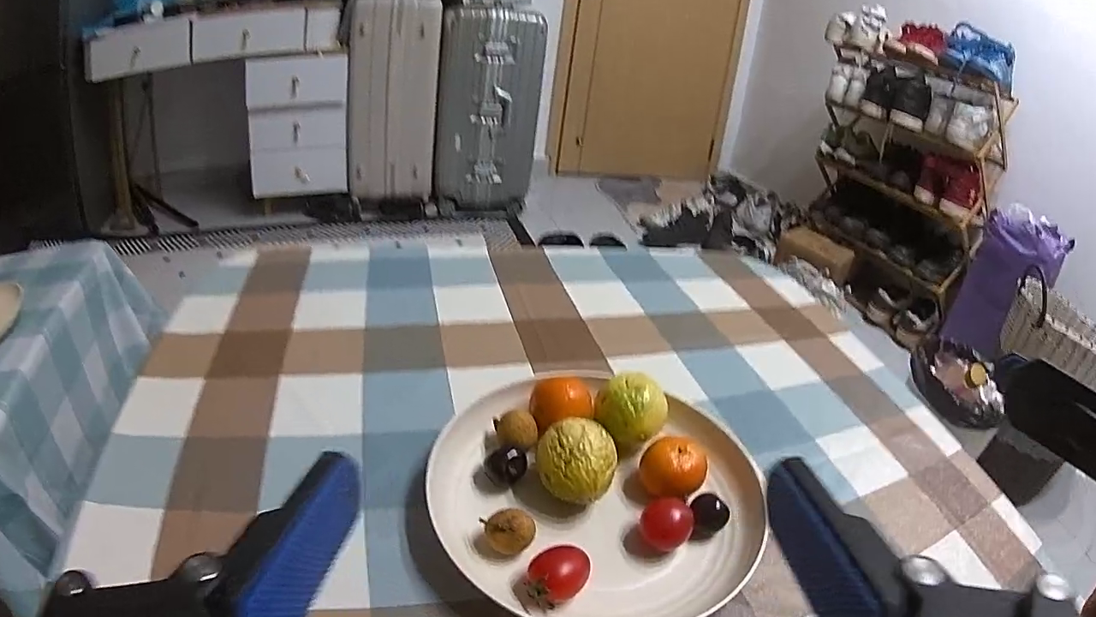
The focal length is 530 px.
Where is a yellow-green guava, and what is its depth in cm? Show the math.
Location: (632, 408)
Edges: (611, 377), (650, 438)
Span in the image = √((650 - 611)² + (438 - 377)²) = 72 px
Actual span ≈ 5.4 cm
Distance = focal length · actual span / span in the image = 530 · 5.4 / 72 = 39.8 cm
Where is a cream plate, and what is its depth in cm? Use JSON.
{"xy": [735, 571], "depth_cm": 29.3}
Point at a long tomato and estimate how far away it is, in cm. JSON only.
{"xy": [556, 571], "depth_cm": 27.0}
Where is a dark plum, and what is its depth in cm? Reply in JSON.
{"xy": [709, 512], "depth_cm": 32.6}
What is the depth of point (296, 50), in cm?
154.9
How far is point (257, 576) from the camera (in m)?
0.065
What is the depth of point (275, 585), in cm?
6.9
